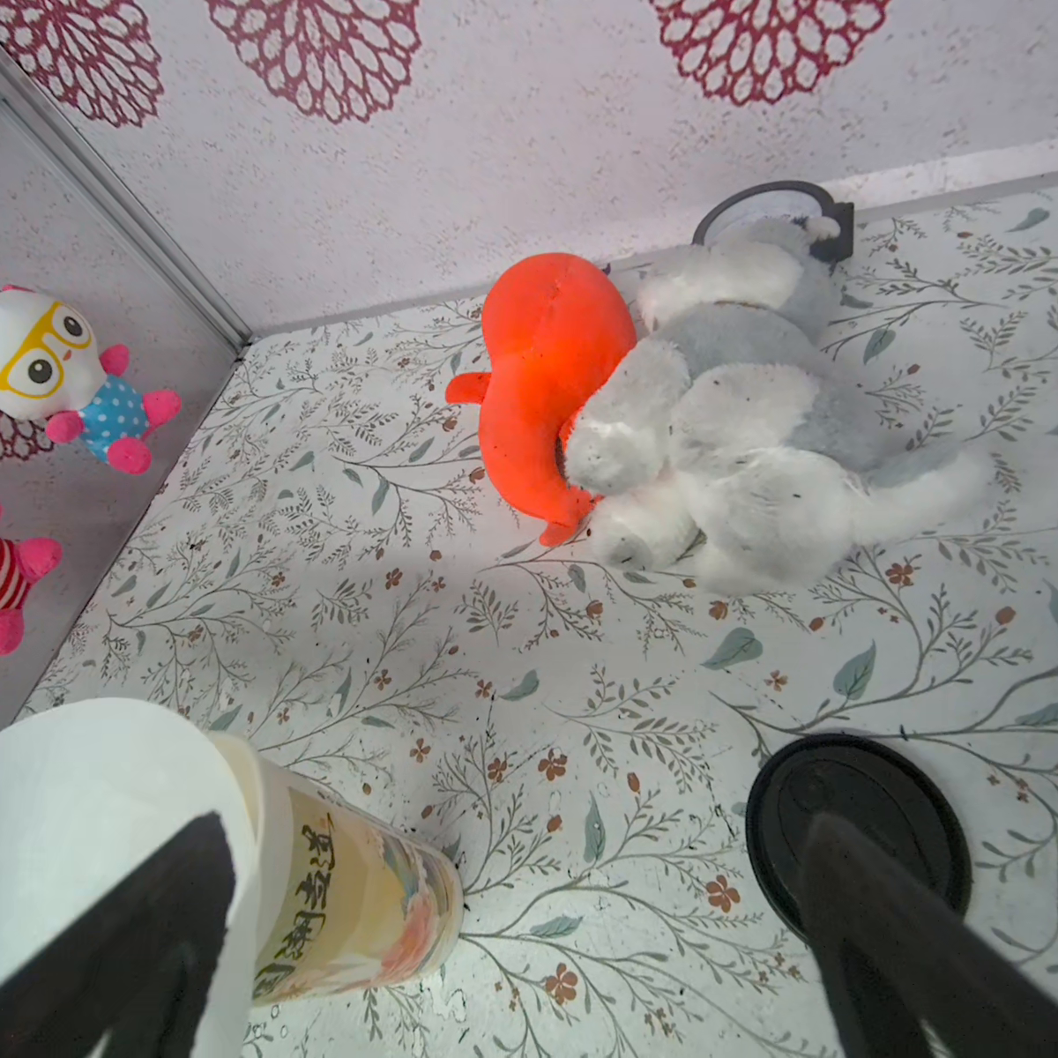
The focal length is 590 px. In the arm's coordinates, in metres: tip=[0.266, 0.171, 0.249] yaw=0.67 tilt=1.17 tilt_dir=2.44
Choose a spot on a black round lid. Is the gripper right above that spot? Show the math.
Black round lid: at (852, 777)
Where the gripper would land: (746, 966)
Error right in the image ≈ 0.065 m
Error up in the image ≈ 0.068 m
Image right, in the arm's axes = (cos(yaw), sin(yaw)) = (cos(0.67), sin(0.67)) = (0.784, 0.621)
Image up, in the arm's axes = (-sin(yaw), cos(yaw)) = (-0.621, 0.784)
Move = error right × image right + error up × image up = 0.065 × (0.784, 0.621) + 0.068 × (-0.621, 0.784) = (0.009, 0.094) m
Target = tip + move = (0.266, 0.171) + (0.009, 0.094) = (0.275, 0.265) m
Length of the move = √(0.009² + 0.094²) = 0.094 m
Lined up (within 0.02 m)? 0.094 ≥ 0.02, so no
